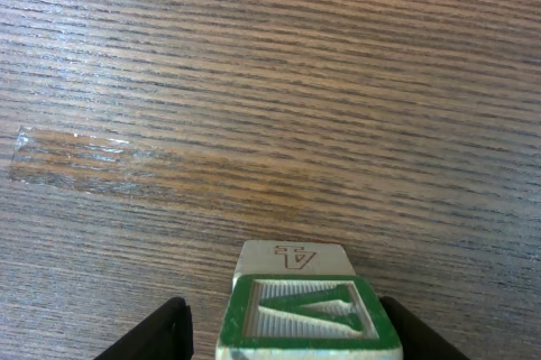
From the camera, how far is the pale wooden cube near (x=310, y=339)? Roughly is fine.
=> Looks like 6 centimetres.
